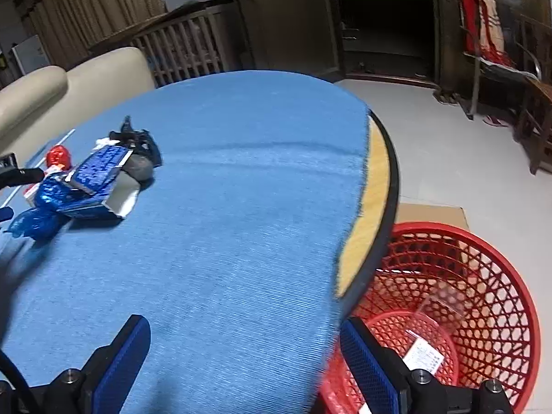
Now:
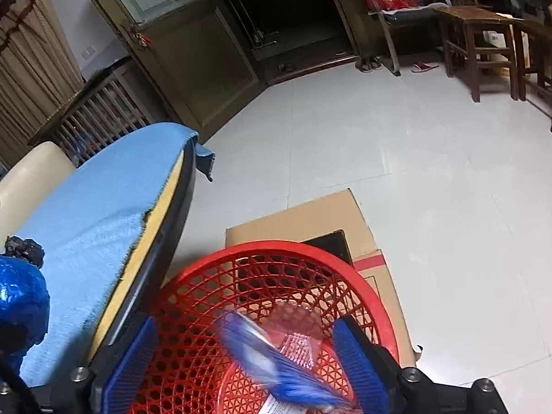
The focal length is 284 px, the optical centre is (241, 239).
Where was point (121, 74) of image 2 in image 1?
[213, 13]
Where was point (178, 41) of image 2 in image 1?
[282, 3]
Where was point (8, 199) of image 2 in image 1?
[77, 88]
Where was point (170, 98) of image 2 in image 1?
[256, 54]
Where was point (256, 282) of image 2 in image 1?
[429, 259]
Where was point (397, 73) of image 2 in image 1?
[471, 117]
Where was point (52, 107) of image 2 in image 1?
[122, 22]
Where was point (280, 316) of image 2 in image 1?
[435, 294]
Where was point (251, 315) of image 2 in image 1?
[411, 285]
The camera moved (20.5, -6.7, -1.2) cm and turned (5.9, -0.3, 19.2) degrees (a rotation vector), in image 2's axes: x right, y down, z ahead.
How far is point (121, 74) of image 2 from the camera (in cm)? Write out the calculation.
In image 1: (213, 13)
Lens distortion: too large to triangulate
Depth ≈ 169.7 cm
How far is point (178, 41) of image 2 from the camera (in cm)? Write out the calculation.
In image 1: (282, 3)
Lens distortion: too large to triangulate
Depth ≈ 158.5 cm
